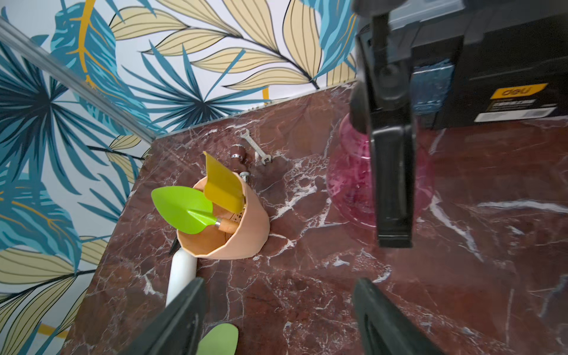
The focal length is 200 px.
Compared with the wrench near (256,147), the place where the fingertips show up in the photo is lower.
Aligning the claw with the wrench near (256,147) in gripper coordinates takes 6.5 cm to the left and 8.5 cm down.
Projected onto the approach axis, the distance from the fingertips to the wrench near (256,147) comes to 43.3 cm.
